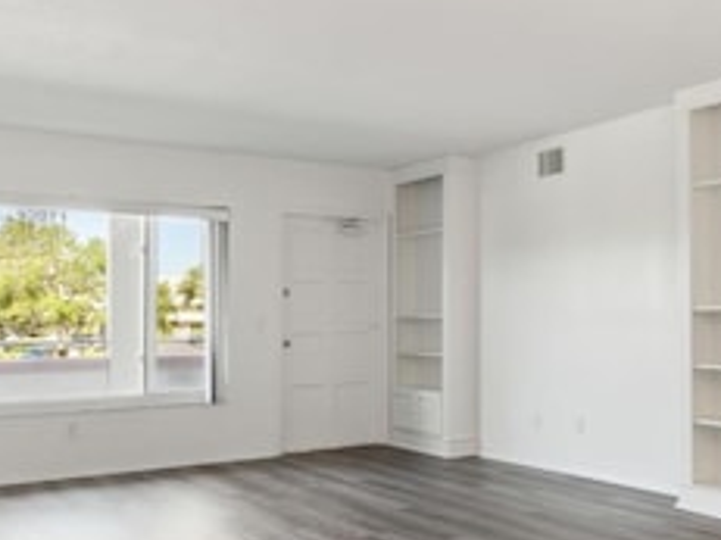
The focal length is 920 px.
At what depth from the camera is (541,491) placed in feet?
20.2

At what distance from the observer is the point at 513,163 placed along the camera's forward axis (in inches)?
298

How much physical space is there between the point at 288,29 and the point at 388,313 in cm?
453

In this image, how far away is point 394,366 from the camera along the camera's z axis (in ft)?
29.3

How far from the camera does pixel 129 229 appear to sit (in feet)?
27.9

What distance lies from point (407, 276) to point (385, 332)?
577 mm

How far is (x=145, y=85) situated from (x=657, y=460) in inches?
158

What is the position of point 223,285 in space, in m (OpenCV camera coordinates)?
(-1.08, 0.14, 8.25)

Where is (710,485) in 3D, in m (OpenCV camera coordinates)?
(2.14, 1.33, 5.29)

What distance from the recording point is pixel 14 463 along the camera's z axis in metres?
7.44

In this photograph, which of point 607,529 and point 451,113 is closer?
point 607,529

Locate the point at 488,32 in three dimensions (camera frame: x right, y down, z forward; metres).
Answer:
(0.66, -1.18, 4.59)

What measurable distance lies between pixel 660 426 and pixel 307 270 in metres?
3.78

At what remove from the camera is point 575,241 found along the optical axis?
681 cm

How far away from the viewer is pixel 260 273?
8.34 meters

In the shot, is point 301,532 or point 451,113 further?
point 451,113

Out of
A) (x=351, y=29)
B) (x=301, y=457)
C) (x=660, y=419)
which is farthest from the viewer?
(x=301, y=457)

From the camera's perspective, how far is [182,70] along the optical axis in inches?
220

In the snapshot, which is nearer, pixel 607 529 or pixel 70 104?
pixel 607 529

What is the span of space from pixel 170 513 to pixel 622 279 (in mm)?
3338

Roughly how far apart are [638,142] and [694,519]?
103 inches

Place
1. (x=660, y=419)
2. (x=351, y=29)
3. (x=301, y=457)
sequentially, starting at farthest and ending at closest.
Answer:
(x=301, y=457) → (x=660, y=419) → (x=351, y=29)

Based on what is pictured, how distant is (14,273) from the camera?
7925mm
